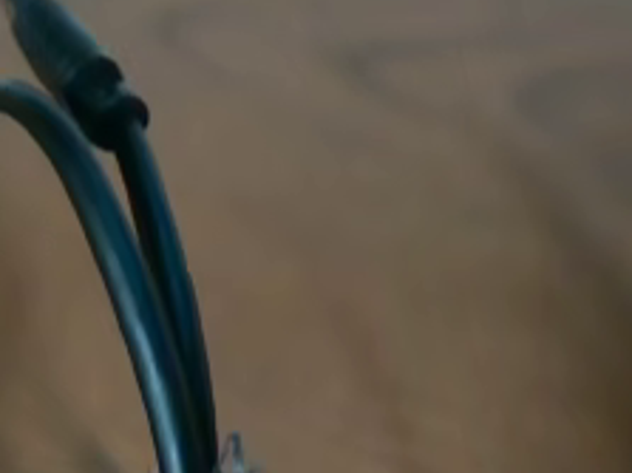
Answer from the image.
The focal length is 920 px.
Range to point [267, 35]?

The camera is 0.518 m from point [267, 35].

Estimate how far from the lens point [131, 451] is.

It's about 0.388 m away.

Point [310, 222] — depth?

0.447 m, roughly.

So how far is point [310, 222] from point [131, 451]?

It's about 0.138 m.

